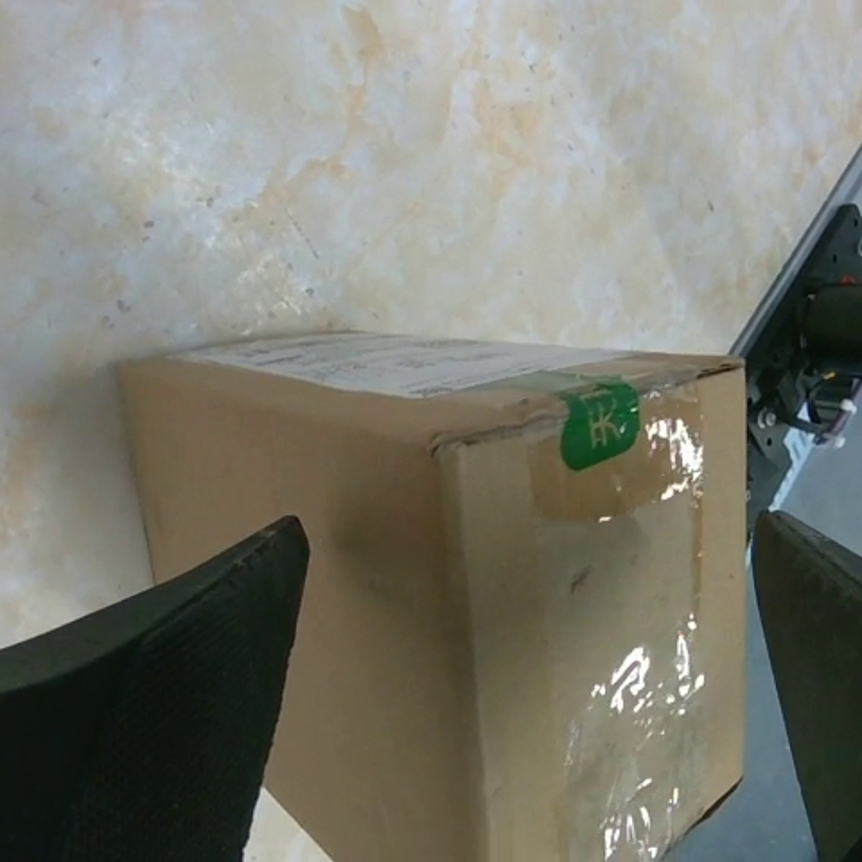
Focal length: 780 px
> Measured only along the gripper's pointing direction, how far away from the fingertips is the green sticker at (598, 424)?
About 0.015 meters.
